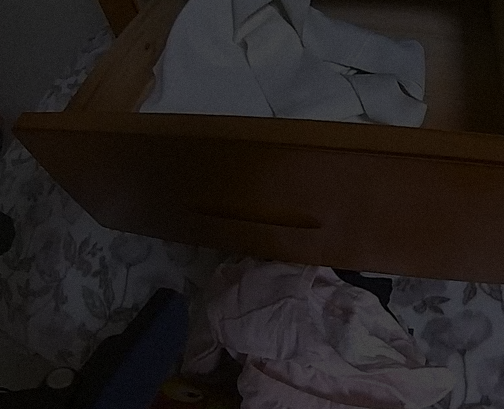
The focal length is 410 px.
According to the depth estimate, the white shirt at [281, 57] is 0.346 m from the camera.
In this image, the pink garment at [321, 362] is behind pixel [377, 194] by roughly 0.052 m.
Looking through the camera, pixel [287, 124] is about 0.195 m away.
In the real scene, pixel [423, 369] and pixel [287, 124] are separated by 0.207 m, point to point.
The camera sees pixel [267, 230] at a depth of 0.278 m.
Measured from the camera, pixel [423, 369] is 0.265 m away.
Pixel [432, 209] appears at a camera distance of 0.199 m.
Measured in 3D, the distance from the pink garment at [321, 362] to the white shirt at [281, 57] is 0.254 m.
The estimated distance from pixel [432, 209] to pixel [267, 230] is 0.116 m.
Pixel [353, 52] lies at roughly 0.328 m from the camera.
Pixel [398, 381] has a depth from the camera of 0.256 m.
